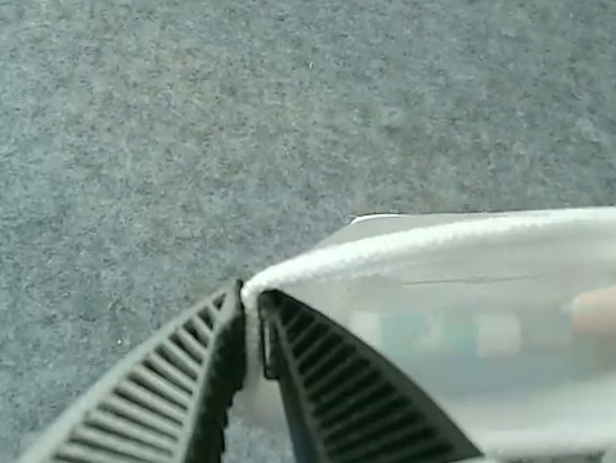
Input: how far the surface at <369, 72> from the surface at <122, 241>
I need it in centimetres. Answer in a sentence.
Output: The distance is about 17.8 cm.
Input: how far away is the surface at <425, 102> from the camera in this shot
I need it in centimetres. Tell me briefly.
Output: About 36.5 cm from the camera.
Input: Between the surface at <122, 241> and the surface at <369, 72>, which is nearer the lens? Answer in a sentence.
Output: The nearer one is the surface at <122, 241>.
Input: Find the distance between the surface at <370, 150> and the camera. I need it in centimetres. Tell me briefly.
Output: Close to 34.7 cm.
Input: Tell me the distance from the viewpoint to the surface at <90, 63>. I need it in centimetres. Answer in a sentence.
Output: I'd estimate 35.9 cm.
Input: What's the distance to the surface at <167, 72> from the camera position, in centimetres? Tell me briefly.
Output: Looks like 35.9 cm.
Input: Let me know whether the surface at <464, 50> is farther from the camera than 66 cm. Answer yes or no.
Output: no
